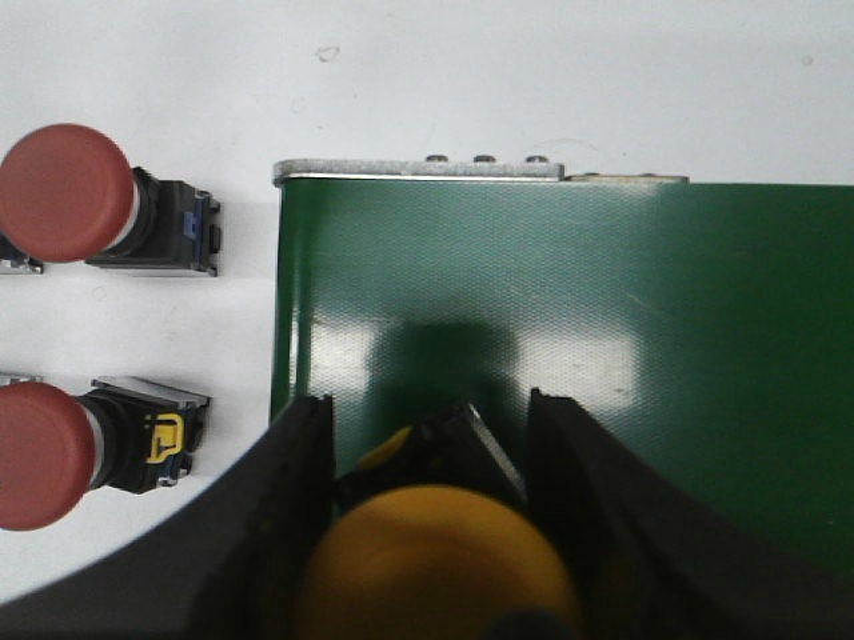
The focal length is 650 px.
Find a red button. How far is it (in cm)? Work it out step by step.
Pixel: (67, 180)
Edges: (66, 124), (66, 260)
Size in the image = 260 - 124 = 136 px
Physical size ≈ 3.7 cm
Depth = focal length × physical size / size in the image = 650 × 3.7 / 136 = 17.7 cm
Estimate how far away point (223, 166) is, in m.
0.253
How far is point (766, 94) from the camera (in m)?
0.247
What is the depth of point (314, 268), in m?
0.177
